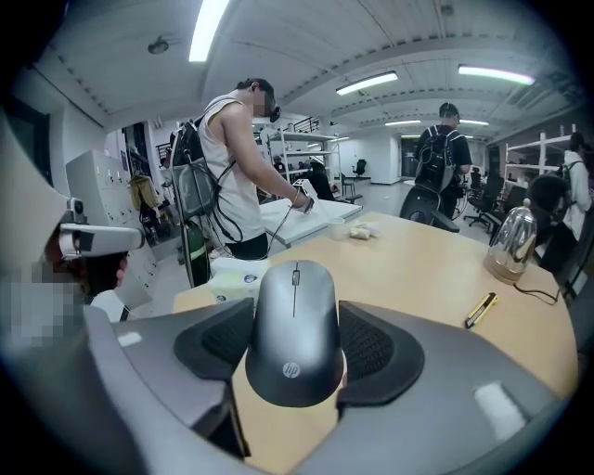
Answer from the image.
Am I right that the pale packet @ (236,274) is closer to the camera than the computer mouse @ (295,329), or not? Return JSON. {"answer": false}
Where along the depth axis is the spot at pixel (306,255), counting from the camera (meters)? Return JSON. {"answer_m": 0.472}
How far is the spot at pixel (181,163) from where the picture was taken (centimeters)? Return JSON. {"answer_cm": 41.2}
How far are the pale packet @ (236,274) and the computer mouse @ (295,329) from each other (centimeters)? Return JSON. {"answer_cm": 24.9}
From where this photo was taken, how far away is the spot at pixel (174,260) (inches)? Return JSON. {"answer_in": 80.3}
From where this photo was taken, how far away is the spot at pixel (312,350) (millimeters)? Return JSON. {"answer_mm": 69}
